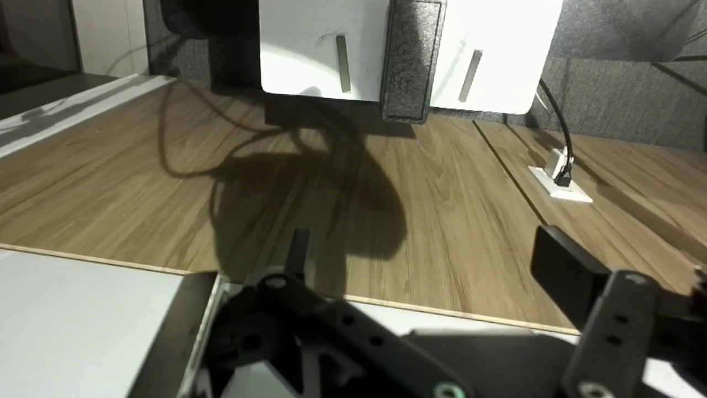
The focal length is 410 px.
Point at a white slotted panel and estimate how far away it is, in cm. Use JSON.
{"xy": [497, 33], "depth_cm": 40.4}
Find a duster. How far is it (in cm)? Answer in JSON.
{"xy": [411, 66], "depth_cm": 41.0}
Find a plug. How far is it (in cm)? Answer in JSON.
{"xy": [555, 162], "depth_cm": 84.2}
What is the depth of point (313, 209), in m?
0.640
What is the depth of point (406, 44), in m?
0.403
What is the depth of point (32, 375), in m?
0.339
